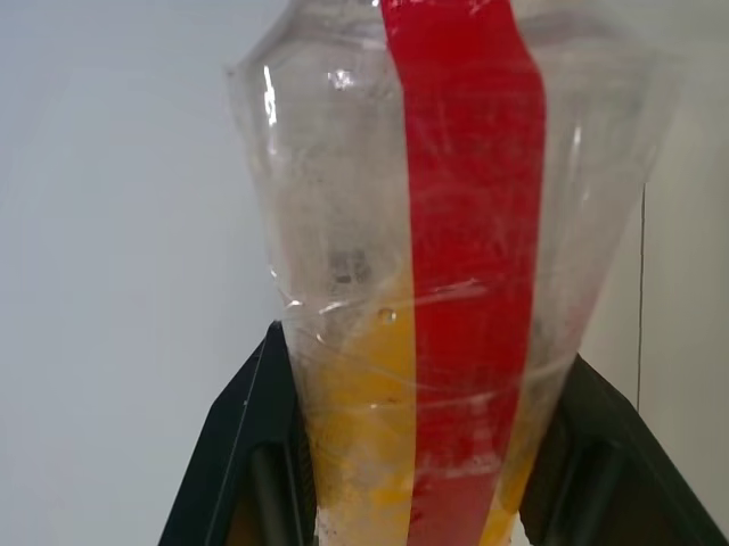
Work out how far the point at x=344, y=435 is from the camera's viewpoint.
66 mm
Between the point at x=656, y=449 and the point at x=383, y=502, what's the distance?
40 mm
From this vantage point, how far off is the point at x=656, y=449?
63 mm
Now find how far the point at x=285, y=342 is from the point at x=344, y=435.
17 mm
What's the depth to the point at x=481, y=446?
64 mm
